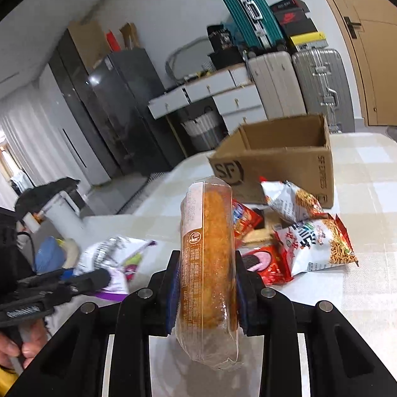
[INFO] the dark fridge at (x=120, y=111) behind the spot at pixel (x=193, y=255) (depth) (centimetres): 203
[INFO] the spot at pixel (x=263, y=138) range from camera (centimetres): 43
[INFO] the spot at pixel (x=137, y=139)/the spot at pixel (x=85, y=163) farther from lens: spot at pixel (x=85, y=163)
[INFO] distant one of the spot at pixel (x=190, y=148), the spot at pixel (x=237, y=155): spot at pixel (x=190, y=148)
